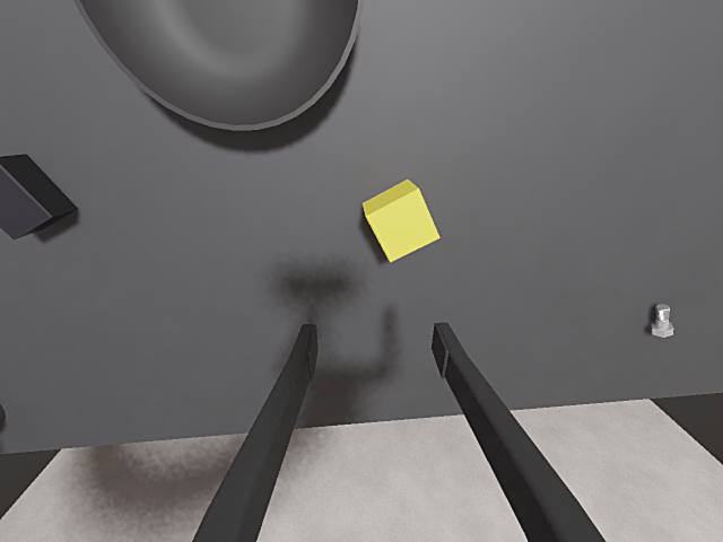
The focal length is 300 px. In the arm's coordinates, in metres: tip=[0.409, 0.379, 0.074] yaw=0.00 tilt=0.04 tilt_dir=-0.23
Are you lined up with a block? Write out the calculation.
Block: at (400, 220)
Where the gripper would land: (362, 254)
Gap right in the image ≈ 0.024 m
Gap up in the image ≈ 0.043 m
Image right, in the arm's axes = (cos(yaw), sin(yaw)) = (cos(0.00), sin(0.00)) = (1.000, 0.000)
Image up, in the arm's axes = (-sin(yaw), cos(yaw)) = (0.000, 1.000)
Move = gap right × image right + gap up × image up = 0.024 × (1.000, 0.000) + 0.043 × (0.000, 1.000) = (0.024, 0.043) m
Goal = tip + move = (0.409, 0.379) + (0.024, 0.043) = (0.433, 0.422) m
Distance to move = √(0.024² + 0.043²) = 0.049 m
Lined up (within 0.02 m)? 0.049 ≥ 0.02, so no
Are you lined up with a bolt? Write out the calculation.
Bolt: at (661, 322)
Where the gripper would land: (362, 254)
Gap right in the image ≈ 0.303 m
Gap up in the image ≈ -0.078 m
Image right, in the arm's axes = (cos(yaw), sin(yaw)) = (cos(0.00), sin(0.00)) = (1.000, 0.000)
Image up, in the arm's axes = (-sin(yaw), cos(yaw)) = (0.000, 1.000)
Move = gap right × image right + gap up × image up = 0.303 × (1.000, 0.000) + (-0.078) × (0.000, 1.000) = (0.303, -0.078) m
Goal = tip + move = (0.409, 0.379) + (0.303, -0.078) = (0.712, 0.301) m
Distance to move = √(0.303² + (-0.078)²) = 0.313 m
Lined up (within 0.02 m)? 0.313 ≥ 0.02, so no
